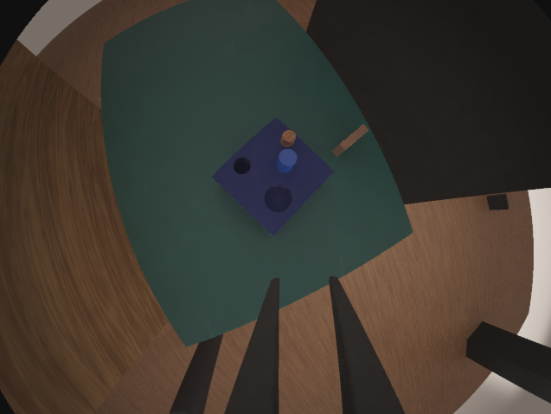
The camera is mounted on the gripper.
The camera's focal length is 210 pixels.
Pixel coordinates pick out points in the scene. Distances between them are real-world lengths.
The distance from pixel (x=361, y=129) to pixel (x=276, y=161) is 181 mm.
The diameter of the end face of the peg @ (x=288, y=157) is 25 mm.
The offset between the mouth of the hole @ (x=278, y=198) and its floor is 16 mm.
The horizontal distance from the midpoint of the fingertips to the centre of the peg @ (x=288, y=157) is 131 mm.
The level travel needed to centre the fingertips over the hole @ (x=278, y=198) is 79 mm.
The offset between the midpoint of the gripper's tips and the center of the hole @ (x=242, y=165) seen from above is 141 mm.
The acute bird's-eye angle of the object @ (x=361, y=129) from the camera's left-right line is 43°.
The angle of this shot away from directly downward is 7°.
